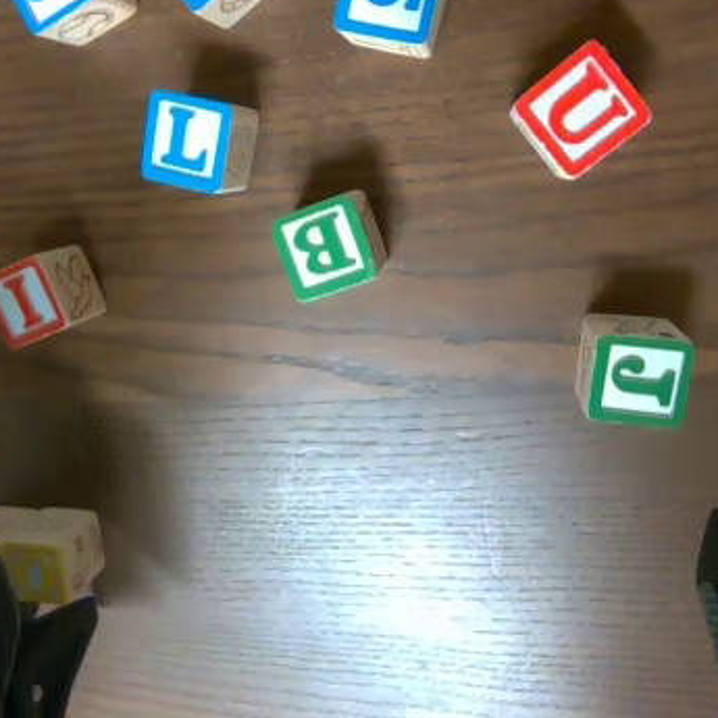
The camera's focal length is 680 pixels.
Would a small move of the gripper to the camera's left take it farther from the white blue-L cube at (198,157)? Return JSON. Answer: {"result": "no"}
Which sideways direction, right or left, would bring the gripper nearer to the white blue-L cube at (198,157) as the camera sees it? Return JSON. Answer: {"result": "left"}
